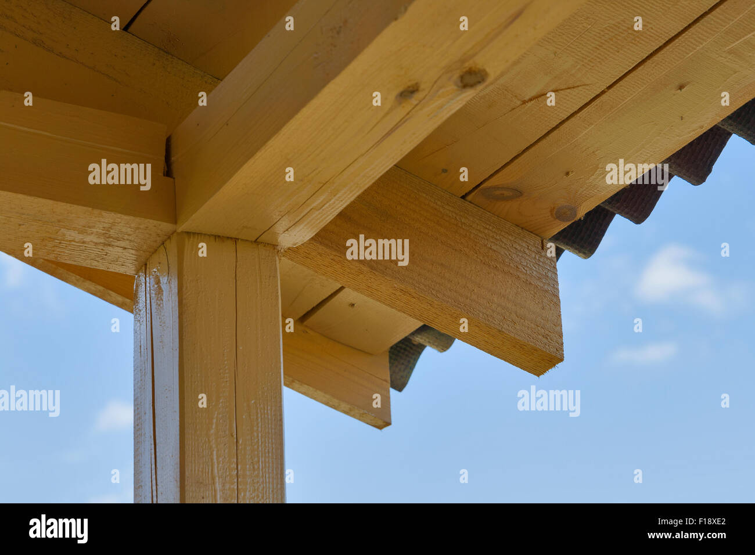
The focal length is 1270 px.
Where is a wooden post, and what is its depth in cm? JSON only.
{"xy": [208, 373], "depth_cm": 138.9}
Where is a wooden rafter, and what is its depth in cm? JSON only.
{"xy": [449, 268], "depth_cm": 163.5}
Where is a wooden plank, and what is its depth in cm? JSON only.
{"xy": [299, 356], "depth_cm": 198.6}
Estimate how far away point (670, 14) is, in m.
1.460
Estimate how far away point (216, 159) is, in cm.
138.9
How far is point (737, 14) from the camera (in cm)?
147.0
